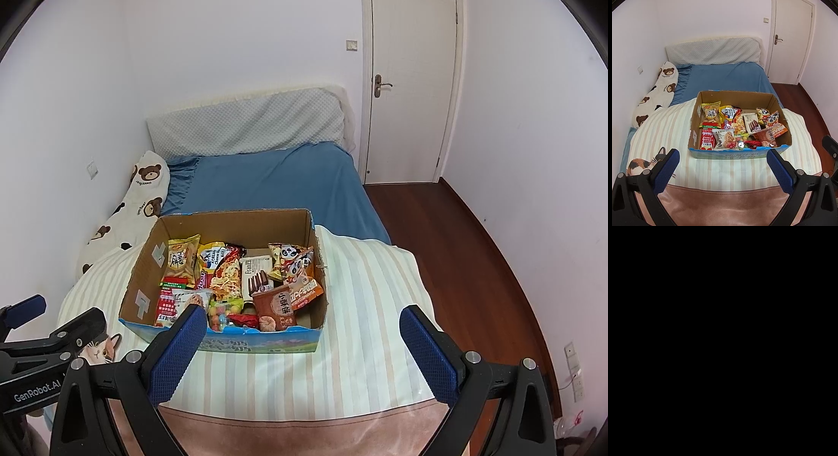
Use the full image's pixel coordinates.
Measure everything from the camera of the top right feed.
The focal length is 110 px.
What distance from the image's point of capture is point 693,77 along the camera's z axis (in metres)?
1.371

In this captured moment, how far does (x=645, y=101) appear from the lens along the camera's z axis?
940 mm

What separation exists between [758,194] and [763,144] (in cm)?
18.8

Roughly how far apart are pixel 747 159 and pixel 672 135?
32.5cm

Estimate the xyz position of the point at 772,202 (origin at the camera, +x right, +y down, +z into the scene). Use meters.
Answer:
(0.177, 0.324, 0.257)

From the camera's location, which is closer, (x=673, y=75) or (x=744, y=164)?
(x=744, y=164)

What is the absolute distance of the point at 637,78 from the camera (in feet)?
2.771

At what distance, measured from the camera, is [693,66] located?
5.321 ft

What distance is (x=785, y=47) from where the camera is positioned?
1.548 meters

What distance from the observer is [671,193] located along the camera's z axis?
27.1 cm

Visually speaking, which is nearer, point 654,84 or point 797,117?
point 797,117

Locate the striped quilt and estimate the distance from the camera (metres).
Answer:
(666, 130), 0.422 metres

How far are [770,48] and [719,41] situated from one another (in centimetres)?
97.3

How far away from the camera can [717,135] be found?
1.193 ft

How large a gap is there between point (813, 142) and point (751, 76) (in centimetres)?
142.3

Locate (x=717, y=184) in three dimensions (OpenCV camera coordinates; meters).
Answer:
(-0.025, 0.249, 0.309)

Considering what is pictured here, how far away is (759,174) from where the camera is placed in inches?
12.84

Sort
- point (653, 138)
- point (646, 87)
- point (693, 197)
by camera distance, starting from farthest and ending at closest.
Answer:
point (646, 87) > point (653, 138) > point (693, 197)
